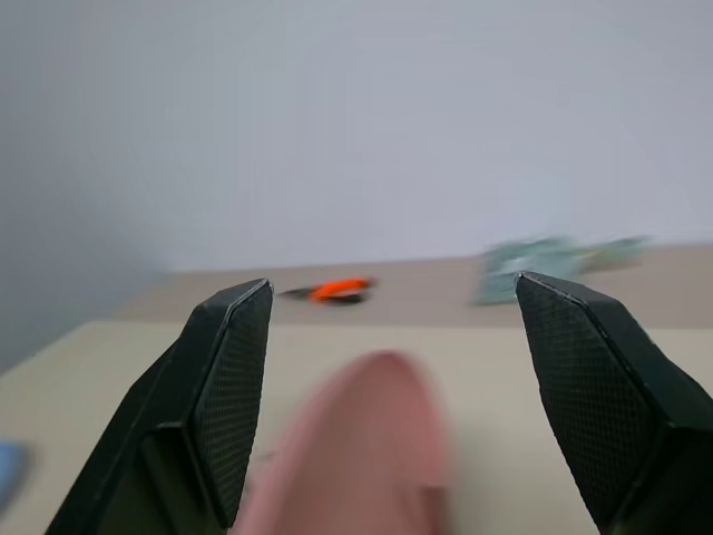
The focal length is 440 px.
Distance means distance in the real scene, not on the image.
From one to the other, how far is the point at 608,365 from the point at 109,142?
943 mm

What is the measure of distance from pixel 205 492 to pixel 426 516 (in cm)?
20.0

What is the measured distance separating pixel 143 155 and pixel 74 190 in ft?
0.685

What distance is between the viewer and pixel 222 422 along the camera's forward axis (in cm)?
6.6

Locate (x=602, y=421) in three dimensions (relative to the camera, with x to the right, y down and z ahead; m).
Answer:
(0.039, 0.024, 0.067)

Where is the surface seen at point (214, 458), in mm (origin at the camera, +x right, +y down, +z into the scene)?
(-20, 28, 63)

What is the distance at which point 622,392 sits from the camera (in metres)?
0.063

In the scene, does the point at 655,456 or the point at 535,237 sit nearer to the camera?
the point at 655,456

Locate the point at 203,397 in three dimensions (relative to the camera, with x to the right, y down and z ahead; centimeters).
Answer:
(-2.0, 1.8, 6.0)

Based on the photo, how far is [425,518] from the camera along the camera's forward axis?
22.6cm

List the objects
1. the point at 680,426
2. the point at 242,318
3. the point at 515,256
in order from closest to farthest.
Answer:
1. the point at 680,426
2. the point at 242,318
3. the point at 515,256

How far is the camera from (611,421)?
0.065 m

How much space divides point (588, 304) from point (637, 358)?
12 mm

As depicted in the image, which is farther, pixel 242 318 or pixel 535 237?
pixel 535 237

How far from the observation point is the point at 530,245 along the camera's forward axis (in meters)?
0.583

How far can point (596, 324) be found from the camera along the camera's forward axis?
7.0 cm

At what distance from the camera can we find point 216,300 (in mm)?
80

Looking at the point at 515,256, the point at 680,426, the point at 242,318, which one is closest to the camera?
the point at 680,426

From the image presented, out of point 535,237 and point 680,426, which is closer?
point 680,426

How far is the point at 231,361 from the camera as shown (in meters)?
0.070

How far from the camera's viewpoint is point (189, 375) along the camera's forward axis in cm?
6.2
